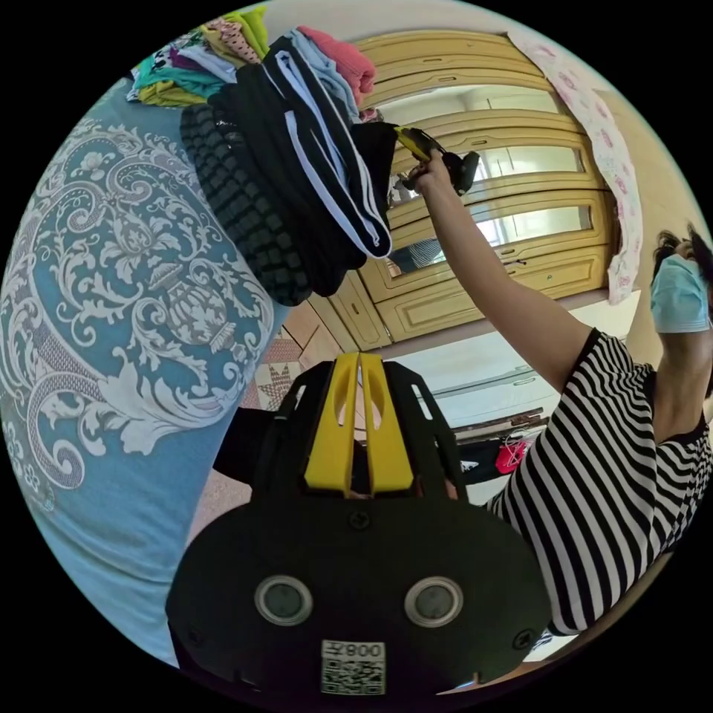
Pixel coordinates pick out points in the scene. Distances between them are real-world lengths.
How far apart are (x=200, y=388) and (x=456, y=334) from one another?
162.8cm

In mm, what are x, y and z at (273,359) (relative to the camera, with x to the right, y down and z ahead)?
(-397, -18, 933)

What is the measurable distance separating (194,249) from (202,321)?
2.73 inches

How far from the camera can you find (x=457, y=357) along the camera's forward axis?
1.578m

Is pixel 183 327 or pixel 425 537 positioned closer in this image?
pixel 425 537

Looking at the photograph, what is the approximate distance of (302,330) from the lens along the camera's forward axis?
3.923 ft

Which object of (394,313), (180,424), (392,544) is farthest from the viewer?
(394,313)

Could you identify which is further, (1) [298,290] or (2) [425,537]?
(1) [298,290]

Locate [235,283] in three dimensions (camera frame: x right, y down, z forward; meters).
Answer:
(-0.110, -0.071, 0.159)

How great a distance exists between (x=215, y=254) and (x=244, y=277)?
0.118ft

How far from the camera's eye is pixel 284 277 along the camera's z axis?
7.86 inches

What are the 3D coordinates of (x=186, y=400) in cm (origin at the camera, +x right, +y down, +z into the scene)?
(-10.3, 2.3, 9.9)

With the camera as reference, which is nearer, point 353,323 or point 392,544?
point 392,544

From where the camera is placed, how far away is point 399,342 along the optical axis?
5.182 ft

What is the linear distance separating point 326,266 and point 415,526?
0.218 meters

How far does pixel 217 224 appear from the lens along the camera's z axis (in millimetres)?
154

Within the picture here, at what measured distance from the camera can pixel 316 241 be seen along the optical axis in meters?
0.183

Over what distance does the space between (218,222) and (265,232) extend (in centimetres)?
5.5

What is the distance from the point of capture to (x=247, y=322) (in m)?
0.160

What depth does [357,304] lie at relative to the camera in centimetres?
134.8

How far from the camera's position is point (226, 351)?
135 millimetres

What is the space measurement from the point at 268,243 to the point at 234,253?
0.035m

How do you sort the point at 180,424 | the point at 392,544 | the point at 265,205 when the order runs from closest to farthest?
1. the point at 392,544
2. the point at 180,424
3. the point at 265,205
